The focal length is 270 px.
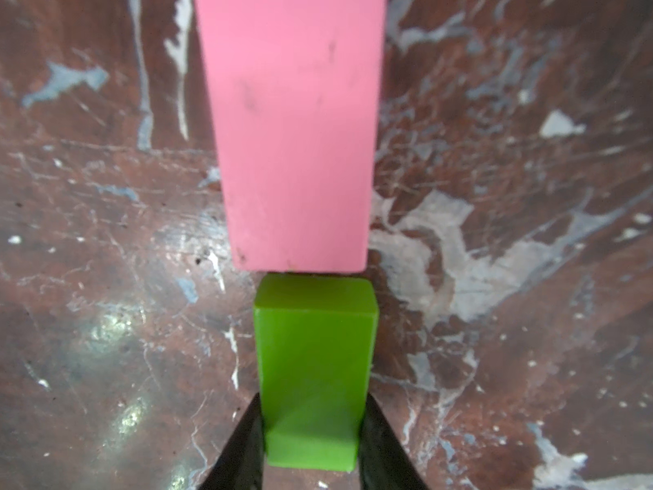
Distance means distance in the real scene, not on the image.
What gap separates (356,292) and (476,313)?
0.04 m

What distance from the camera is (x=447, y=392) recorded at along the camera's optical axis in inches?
3.74

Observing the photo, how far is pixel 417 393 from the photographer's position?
0.314ft

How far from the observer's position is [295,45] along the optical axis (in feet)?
0.14

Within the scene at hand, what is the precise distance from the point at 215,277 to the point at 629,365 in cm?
12.7

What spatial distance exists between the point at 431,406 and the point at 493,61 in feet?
0.32

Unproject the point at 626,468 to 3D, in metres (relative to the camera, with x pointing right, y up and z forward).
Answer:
(0.112, -0.078, 0.110)

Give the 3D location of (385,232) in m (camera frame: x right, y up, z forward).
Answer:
(0.015, 0.003, 0.071)

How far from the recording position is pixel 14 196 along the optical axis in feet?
0.22

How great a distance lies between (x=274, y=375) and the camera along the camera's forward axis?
73 millimetres

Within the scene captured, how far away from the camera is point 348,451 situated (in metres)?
0.09

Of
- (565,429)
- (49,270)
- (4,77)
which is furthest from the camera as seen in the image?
(565,429)

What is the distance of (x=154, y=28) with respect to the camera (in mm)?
53

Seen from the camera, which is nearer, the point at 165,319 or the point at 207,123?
the point at 207,123

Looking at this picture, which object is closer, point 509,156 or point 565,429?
point 509,156

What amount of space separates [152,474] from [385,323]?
0.13 meters

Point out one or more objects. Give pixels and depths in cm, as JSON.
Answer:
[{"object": "green block", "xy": [314, 360], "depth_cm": 7.1}, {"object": "pink block", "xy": [293, 127], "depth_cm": 4.7}]

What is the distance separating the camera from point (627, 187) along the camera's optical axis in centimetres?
6.6
